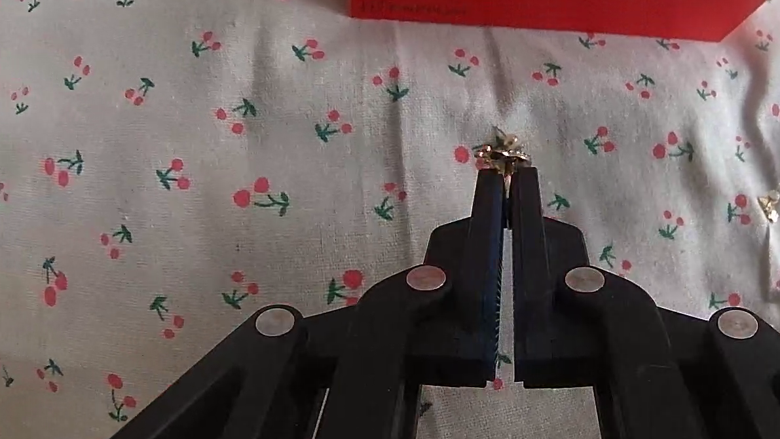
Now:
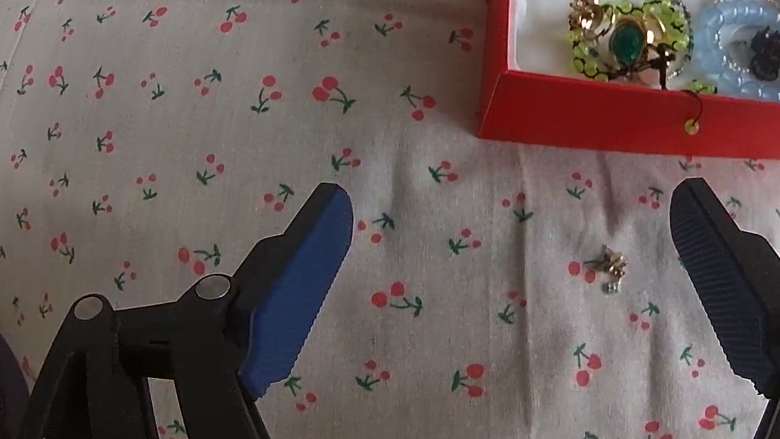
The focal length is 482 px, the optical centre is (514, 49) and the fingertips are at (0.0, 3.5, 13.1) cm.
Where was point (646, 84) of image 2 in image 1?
out of view
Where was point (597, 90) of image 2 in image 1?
out of view
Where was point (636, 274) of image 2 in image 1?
[535, 160]
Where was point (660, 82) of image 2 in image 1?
out of view
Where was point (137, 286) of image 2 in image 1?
[10, 207]
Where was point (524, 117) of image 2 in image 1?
out of view
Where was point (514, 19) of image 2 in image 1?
out of view
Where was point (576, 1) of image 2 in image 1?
out of view
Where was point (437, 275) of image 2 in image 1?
[305, 166]
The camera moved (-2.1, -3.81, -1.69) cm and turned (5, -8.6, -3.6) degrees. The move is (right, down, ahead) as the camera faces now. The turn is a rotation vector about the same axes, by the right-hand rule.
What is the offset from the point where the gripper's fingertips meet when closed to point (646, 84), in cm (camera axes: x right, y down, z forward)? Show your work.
Match in image 1: out of view, so can't triangulate
Estimated depth: about 17.6 cm
Right of the camera = (x - centre x) * depth / focal length = (646 - 514) * 17.6 / 482 = 4.8 cm
Down from the camera = (y - centre y) * depth / focal length = (84 - 49) * 17.6 / 482 = 1.3 cm
Offset = (right, down, depth) - fingertips = (4.8, 1.3, 17.6) - (0.0, 3.5, 13.1) = (4.8, -2.2, 4.5) cm
Between the fingers? no
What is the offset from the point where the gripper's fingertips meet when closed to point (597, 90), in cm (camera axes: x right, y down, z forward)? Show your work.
Match in image 1: out of view, so can't triangulate
Estimated depth: about 16.4 cm
Right of the camera = (x - centre x) * depth / focal length = (597 - 514) * 16.4 / 482 = 2.8 cm
Down from the camera = (y - centre y) * depth / focal length = (90 - 49) * 16.4 / 482 = 1.4 cm
Offset = (right, down, depth) - fingertips = (2.8, 1.4, 16.4) - (0.0, 3.5, 13.1) = (2.8, -2.1, 3.3) cm
Between the fingers? no
